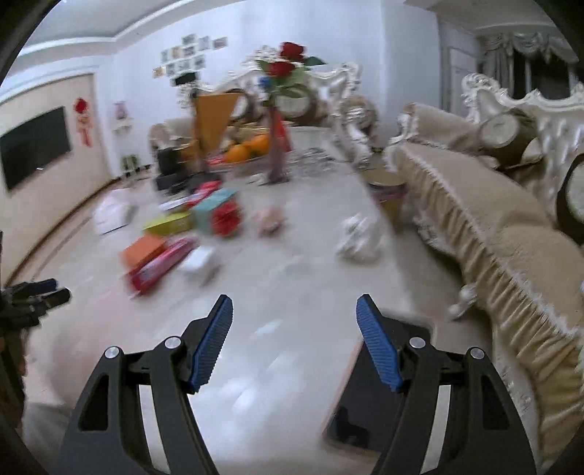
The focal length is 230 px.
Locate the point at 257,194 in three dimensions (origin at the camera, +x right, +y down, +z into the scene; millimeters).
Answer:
(-89, -104, 502)

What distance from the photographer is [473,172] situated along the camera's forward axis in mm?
693

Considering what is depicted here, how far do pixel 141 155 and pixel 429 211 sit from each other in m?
3.799

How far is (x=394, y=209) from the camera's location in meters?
1.018

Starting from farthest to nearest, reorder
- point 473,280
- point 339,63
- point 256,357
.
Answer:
point 339,63
point 473,280
point 256,357

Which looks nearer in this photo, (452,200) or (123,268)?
(123,268)

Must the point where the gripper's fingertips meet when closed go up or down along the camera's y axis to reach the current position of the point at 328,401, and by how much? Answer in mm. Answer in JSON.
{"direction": "down", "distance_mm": 99}

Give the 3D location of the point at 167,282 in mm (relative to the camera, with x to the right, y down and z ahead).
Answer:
(-184, 61, 280)

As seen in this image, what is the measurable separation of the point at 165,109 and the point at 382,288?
346.5cm

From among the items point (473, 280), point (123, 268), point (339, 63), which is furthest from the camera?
point (339, 63)

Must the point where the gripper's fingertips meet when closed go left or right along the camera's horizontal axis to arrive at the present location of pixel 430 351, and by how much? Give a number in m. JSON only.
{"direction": "right", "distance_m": 0.048}

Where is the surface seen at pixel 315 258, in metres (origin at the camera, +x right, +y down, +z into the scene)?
(0.027, 0.025, 0.309)

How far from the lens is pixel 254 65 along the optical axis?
1.644 meters

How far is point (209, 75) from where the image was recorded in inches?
84.94

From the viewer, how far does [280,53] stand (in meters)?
0.398

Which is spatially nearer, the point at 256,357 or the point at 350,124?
the point at 256,357

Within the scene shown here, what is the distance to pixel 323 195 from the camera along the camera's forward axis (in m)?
0.478

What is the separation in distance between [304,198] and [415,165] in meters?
0.749

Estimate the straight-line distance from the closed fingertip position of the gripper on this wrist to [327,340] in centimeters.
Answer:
10.2

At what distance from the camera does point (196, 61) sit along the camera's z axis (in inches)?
79.89

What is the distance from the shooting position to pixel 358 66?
1.388 m

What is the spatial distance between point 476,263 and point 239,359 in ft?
2.295

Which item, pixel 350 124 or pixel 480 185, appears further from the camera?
pixel 350 124

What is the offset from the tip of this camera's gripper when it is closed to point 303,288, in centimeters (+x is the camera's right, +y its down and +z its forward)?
(0.9, 2.1, 13.5)

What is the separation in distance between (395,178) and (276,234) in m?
0.902

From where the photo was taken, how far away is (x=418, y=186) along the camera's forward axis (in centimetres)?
89.8

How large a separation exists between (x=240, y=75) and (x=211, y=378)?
90.56 inches
